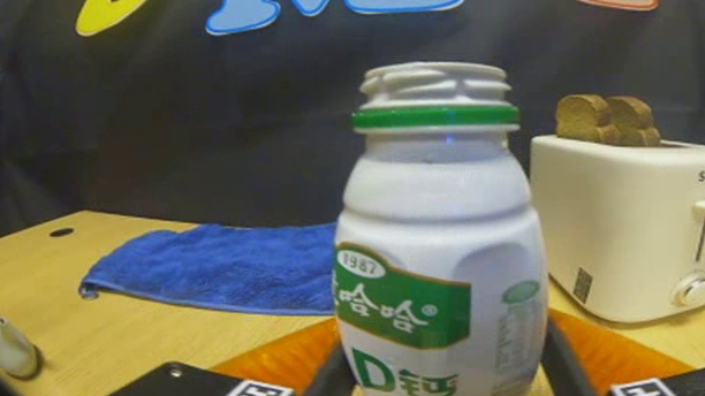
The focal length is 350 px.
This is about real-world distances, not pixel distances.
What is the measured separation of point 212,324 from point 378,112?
9.65 inches

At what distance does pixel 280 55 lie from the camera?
1.300ft

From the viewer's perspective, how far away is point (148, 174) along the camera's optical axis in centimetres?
52.7

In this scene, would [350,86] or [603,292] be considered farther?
[350,86]

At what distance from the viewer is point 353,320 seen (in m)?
0.089

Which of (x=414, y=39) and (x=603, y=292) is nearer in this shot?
(x=603, y=292)

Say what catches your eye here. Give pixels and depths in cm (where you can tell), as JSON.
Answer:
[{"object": "toaster", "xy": [642, 227], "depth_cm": 15.6}, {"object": "water bottle", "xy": [439, 290]}]

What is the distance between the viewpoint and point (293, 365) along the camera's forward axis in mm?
97

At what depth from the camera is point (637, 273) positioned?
16.2 centimetres

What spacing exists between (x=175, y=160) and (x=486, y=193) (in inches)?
21.03

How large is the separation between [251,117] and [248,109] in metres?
0.013

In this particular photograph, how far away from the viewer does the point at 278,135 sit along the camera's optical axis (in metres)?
0.434

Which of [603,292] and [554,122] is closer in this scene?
[603,292]

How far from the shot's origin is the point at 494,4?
0.315 m

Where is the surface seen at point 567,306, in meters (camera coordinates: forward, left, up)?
(0.220, -0.162, -0.098)

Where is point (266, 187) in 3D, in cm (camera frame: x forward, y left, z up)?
(46.5, 11.8, 1.7)

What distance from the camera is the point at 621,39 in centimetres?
28.2

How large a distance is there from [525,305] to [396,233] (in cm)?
3.9
